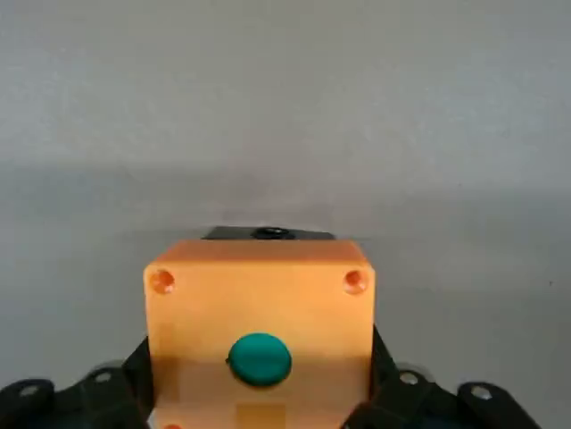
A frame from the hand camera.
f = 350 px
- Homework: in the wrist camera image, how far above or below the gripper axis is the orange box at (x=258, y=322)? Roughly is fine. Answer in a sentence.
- The up/down move of the end effector in its own frame that lines it up with the orange box at (x=258, y=322) is 0.02 meters up.
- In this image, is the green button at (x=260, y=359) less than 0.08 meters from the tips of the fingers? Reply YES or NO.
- YES.
